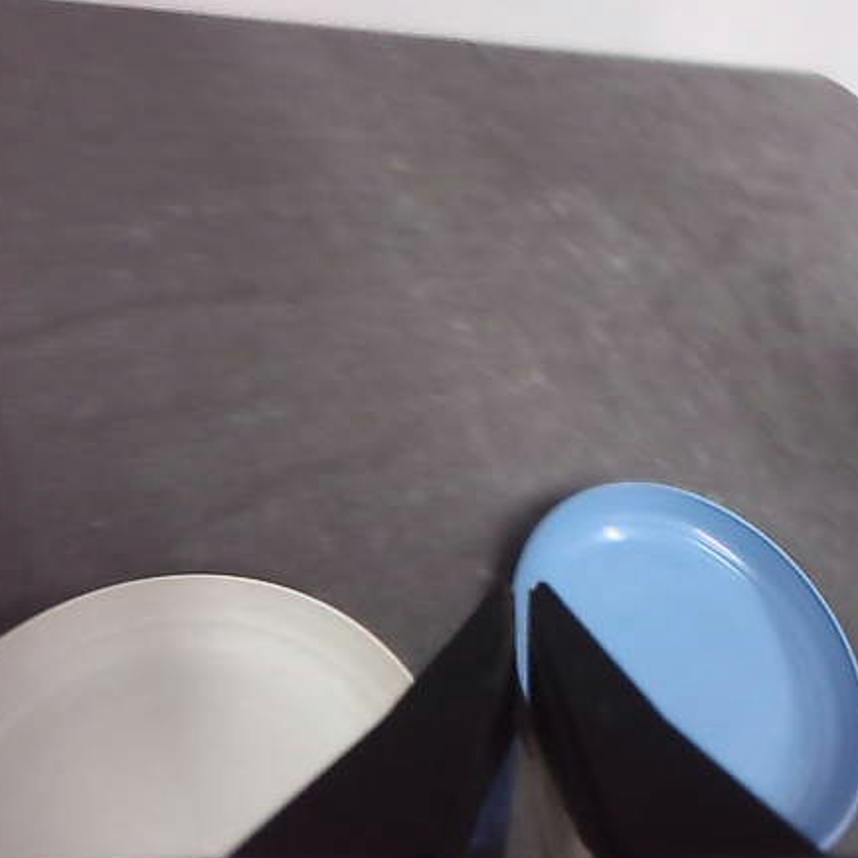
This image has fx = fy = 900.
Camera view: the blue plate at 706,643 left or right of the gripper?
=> right
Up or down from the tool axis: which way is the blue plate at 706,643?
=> down
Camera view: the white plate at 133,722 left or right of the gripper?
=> left
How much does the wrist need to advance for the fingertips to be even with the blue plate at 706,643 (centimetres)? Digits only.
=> 29.6
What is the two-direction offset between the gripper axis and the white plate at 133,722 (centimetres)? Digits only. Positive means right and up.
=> [-15.2, -17.1]
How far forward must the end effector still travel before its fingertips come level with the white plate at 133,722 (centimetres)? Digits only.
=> 17.9
